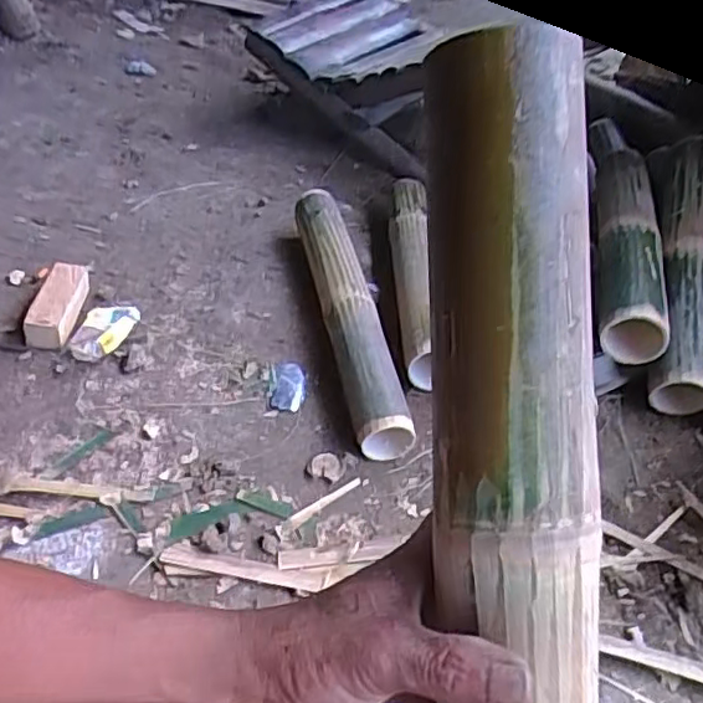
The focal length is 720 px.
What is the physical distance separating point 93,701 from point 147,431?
0.573m

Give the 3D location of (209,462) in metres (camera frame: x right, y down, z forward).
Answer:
(-0.160, 0.125, 0.816)

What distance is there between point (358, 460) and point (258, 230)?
54.5 centimetres

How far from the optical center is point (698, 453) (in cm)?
88.2

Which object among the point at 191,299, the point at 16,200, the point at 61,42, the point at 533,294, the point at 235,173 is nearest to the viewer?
the point at 533,294

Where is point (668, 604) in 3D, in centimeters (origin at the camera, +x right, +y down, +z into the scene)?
(30.9, 24.6, 70.5)

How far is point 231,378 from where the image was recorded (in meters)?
0.931

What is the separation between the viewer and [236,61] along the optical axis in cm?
248.7

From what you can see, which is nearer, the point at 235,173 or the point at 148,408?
the point at 148,408

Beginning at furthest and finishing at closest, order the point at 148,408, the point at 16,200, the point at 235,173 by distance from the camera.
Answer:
the point at 235,173
the point at 16,200
the point at 148,408

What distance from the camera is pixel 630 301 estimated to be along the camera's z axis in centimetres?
88.4

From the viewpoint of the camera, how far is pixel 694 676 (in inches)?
24.75

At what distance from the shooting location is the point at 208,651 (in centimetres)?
29.0

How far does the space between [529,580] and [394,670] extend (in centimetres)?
6.2

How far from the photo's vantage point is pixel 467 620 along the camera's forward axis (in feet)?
0.947

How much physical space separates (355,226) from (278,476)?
649 millimetres

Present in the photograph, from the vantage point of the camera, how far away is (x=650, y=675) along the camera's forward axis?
0.631 meters

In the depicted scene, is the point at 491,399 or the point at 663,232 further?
the point at 663,232

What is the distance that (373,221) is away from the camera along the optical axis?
134.8 cm

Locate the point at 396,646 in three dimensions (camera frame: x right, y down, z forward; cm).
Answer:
(1.7, 11.3, 27.8)

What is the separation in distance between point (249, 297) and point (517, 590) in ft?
2.751

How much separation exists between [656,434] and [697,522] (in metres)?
0.144

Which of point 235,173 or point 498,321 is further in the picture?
point 235,173
